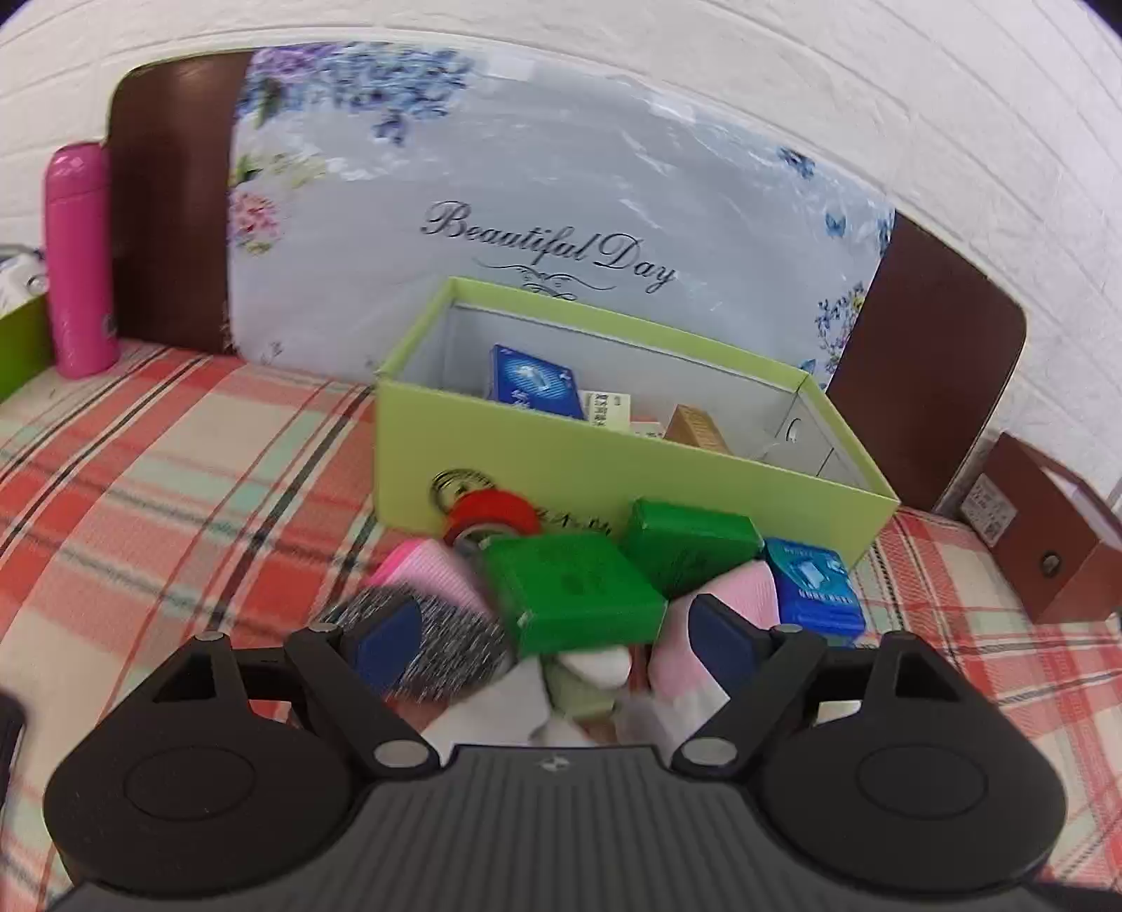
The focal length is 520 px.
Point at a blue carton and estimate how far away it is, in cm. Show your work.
Location: (534, 383)
Edge pixels: (492, 371), (578, 393)
Size in the image = √((578 - 492)² + (393 - 371)²) = 89 px
Actual size ≈ 5.4 cm
Distance from the camera = focal length · actual size / size in the image = 520 · 5.4 / 89 = 31.6 cm
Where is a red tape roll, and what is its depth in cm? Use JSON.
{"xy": [491, 513], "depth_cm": 23.3}
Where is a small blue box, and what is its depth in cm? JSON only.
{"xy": [814, 586], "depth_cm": 22.6}
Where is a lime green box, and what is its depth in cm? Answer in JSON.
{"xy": [632, 464], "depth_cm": 22.9}
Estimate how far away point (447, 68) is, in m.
0.25
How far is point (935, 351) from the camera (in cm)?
34.7
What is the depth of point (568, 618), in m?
0.18
